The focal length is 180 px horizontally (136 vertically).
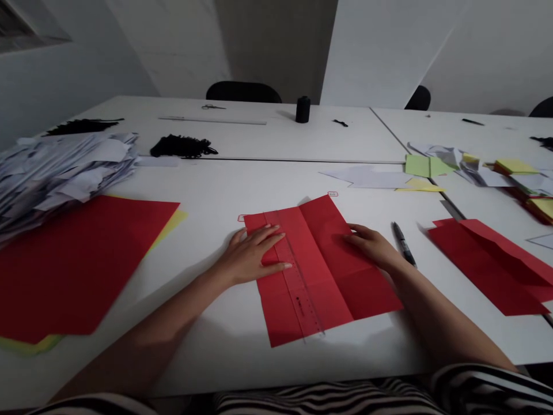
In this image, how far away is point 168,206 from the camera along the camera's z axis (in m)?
0.448

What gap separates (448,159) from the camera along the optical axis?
529 mm

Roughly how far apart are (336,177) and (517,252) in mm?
446

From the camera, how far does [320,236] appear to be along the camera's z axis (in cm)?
37.1

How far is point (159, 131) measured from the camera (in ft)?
2.209

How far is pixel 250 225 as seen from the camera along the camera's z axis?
409 mm

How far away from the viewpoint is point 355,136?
26.25 inches

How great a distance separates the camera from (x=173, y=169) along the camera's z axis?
1.781ft

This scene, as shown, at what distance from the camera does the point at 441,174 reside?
0.513 meters

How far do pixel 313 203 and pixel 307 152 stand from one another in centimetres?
28.8

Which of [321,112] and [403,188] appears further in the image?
[321,112]

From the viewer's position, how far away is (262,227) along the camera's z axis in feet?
1.324

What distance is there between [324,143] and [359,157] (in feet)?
0.479

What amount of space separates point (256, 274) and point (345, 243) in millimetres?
179

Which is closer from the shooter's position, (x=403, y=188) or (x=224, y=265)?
(x=224, y=265)

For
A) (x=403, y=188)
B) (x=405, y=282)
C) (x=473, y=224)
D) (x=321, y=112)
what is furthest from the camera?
(x=321, y=112)

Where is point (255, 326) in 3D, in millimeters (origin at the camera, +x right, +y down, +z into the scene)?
(-30, 236, 278)

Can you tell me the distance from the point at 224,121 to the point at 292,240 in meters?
0.691

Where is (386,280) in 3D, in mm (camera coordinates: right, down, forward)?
(183, 159, 279)

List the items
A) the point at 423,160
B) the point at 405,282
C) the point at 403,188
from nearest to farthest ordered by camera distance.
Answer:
1. the point at 405,282
2. the point at 403,188
3. the point at 423,160

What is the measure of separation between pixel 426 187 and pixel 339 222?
1.135 ft

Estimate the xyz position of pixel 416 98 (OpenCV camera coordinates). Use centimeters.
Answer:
(88.7, -92.0, 104.1)
